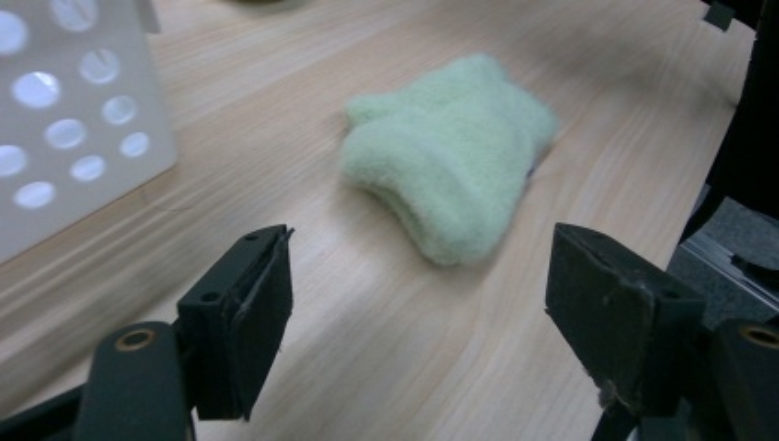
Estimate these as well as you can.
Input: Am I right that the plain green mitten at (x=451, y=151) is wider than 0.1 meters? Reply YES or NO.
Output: NO
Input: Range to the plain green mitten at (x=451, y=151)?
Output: 15.5 centimeters
